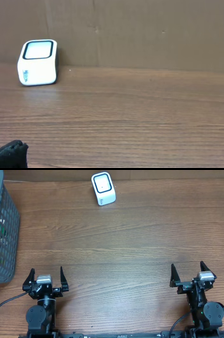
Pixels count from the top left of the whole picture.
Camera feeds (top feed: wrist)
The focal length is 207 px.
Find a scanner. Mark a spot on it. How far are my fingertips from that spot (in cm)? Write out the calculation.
Where the fingertips would meet: at (135, 151), depth: about 9.5 cm
Scanner: at (38, 61), depth: about 51.5 cm
Ahead = object depth - fingertip depth = 51.5 - 9.5 = 42.0 cm
Right of the fingertips: about -24.3 cm
Down from the fingertips: about -7.0 cm
Straight-line distance = sqrt(ahead^2 + right^2 + down^2) = sqrt(42.0^2 + (-24.3)^2 + (-7.0)^2) = 49.0 cm
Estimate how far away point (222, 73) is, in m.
0.610
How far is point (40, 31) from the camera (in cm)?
62.0
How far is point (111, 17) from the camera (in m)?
0.580
